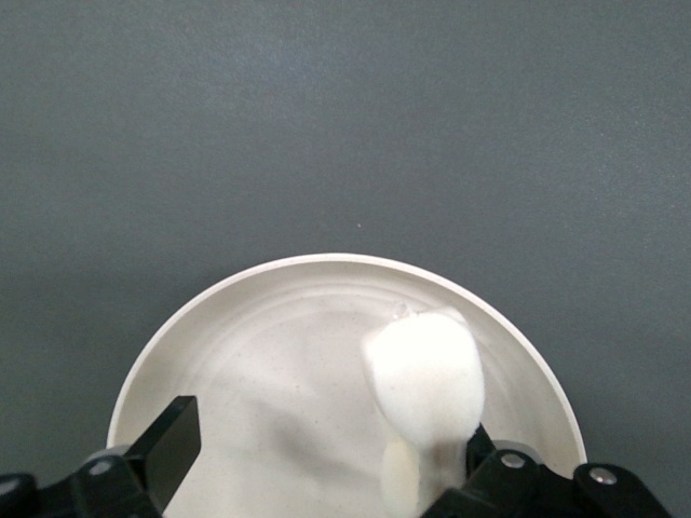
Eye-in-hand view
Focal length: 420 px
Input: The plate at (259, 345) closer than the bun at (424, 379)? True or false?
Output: False.
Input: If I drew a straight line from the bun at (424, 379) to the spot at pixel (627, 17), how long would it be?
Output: About 6.6 inches.
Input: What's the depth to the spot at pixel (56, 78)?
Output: About 7.7 inches.
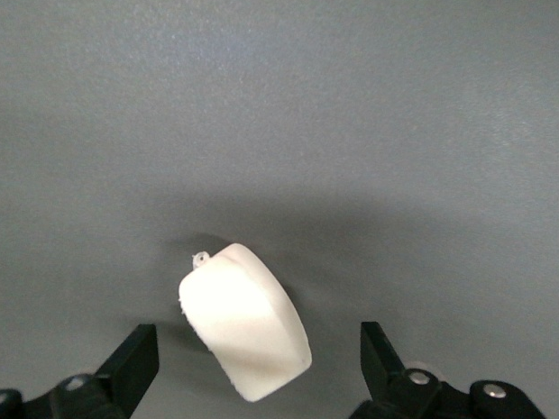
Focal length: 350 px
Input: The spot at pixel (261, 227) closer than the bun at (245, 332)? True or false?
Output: False.
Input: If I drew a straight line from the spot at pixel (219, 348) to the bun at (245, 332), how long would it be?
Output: About 0.5 inches.
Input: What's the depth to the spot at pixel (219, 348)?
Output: About 5.3 inches.
